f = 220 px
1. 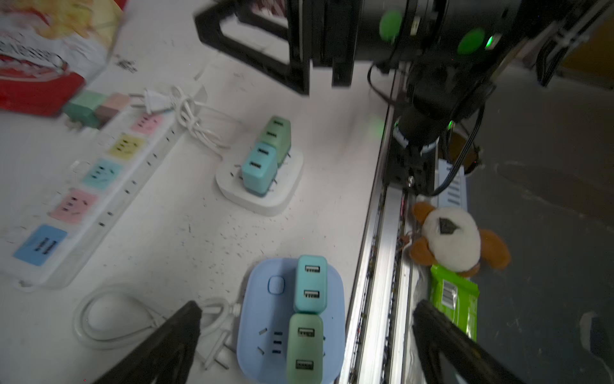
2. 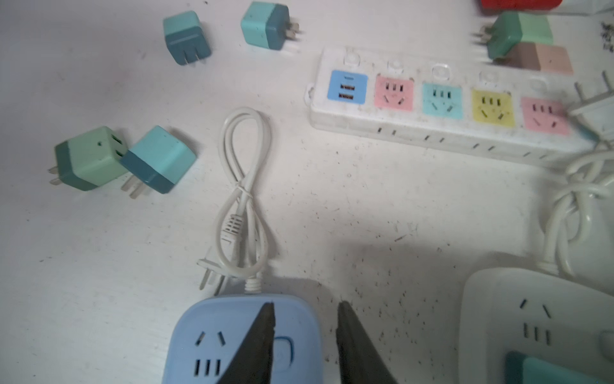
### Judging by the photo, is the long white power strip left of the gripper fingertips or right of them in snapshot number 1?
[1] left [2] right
1

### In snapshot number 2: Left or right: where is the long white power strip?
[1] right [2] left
1

